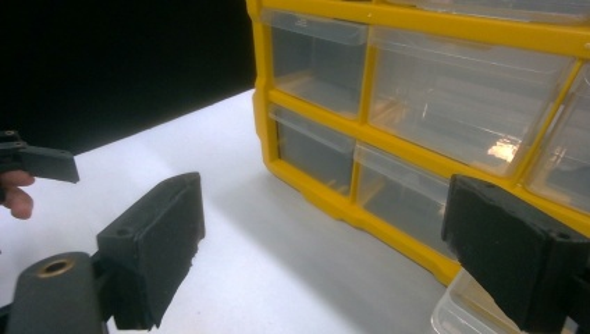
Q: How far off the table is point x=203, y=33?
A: 125 mm
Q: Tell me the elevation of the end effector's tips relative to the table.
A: 180 mm
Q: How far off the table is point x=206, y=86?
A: 33 mm
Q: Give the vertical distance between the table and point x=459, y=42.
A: 200 mm
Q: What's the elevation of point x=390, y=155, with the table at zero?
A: 105 mm
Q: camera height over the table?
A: 253 mm
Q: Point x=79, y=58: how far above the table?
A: 128 mm
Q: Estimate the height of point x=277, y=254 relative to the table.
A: 0 mm
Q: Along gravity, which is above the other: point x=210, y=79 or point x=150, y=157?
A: point x=210, y=79
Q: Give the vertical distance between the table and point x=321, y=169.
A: 43 mm
